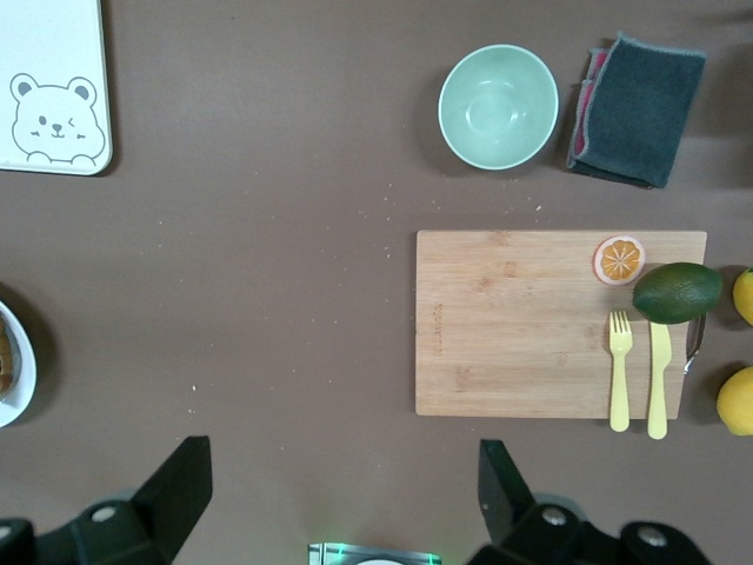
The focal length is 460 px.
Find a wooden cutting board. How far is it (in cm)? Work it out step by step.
Pixel: (513, 306)
Edges: (561, 231), (561, 417)
Size in pixels = 417 − 231 = 186 px
Real size ≈ 23.6 cm
Distance = focal length × real size / size in pixels = 460 × 23.6 / 186 = 58.4 cm
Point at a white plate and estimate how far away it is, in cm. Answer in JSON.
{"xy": [14, 403], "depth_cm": 61.2}
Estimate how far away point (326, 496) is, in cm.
64.3
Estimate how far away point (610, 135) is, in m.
0.480
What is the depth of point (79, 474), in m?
0.665
